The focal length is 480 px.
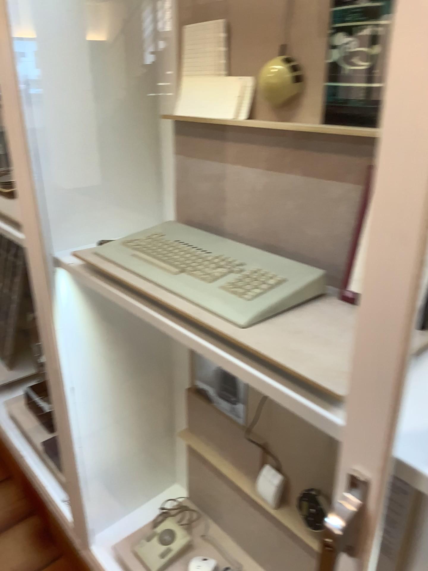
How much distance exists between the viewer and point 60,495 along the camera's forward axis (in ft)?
5.55

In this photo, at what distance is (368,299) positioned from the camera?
481 millimetres

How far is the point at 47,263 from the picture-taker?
3.81 feet

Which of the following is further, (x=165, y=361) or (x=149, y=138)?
(x=149, y=138)

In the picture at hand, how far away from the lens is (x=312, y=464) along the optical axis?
115 centimetres

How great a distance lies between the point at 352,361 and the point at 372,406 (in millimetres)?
61

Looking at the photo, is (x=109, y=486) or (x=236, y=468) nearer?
(x=236, y=468)

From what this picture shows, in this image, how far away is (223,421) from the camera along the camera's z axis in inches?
43.0

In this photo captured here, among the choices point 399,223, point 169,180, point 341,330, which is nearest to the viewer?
point 399,223

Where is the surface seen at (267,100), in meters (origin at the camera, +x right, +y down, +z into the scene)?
(0.10, -0.34, 0.91)

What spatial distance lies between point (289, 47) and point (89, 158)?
0.56m

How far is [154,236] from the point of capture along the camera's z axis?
41.6 inches

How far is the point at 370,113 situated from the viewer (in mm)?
806

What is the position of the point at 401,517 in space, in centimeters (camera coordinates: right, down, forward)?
(39, 49, 99)

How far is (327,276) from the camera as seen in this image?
2.95 feet

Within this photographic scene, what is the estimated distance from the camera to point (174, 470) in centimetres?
155

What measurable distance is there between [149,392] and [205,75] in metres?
0.88

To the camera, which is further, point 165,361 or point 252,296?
point 165,361

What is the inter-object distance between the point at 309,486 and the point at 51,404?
72 cm

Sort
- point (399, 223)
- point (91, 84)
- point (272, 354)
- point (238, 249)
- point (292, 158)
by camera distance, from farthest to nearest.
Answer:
point (91, 84)
point (238, 249)
point (292, 158)
point (272, 354)
point (399, 223)

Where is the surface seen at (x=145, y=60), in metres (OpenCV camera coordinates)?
(-0.17, -0.53, 1.16)

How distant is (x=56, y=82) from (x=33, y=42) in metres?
0.09

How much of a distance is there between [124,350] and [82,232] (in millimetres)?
321
